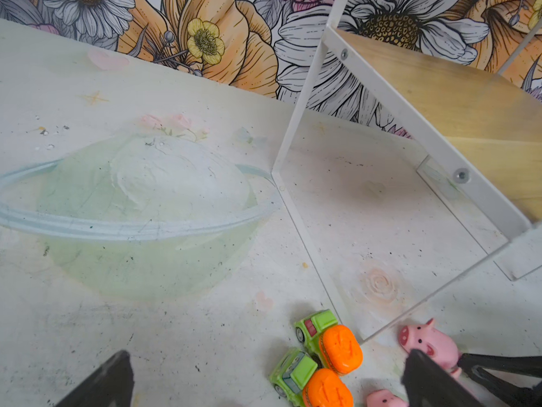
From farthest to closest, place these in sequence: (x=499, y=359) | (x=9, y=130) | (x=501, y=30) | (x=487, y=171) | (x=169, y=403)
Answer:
(x=501, y=30), (x=9, y=130), (x=499, y=359), (x=169, y=403), (x=487, y=171)

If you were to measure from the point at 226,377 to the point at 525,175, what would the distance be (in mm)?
223

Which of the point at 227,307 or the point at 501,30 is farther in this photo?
the point at 501,30

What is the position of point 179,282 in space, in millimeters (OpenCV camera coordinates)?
(-75, 61, 224)

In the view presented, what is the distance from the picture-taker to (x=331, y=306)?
0.839ft

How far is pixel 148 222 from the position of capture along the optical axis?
0.821ft

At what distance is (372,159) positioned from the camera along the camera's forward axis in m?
0.461

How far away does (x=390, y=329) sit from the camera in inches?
10.26

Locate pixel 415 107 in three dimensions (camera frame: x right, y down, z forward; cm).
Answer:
(9.0, -5.6, 17.5)

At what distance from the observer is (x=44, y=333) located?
0.575ft

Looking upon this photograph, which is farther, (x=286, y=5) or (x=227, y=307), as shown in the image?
(x=286, y=5)

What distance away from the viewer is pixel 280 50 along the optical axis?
0.457 metres

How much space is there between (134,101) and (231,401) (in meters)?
0.334

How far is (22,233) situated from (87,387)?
0.194 metres

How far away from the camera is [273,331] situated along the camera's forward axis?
0.224 metres

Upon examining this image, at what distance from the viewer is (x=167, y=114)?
1.178 ft

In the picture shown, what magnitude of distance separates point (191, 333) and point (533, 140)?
0.964ft

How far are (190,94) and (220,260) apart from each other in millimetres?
262

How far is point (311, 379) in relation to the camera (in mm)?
178

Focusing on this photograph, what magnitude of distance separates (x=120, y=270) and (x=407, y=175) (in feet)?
1.425

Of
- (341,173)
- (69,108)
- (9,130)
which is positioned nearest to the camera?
(9,130)

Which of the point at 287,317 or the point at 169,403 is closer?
the point at 169,403

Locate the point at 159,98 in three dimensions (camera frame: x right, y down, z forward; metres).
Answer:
(-0.151, -0.132, 0.377)
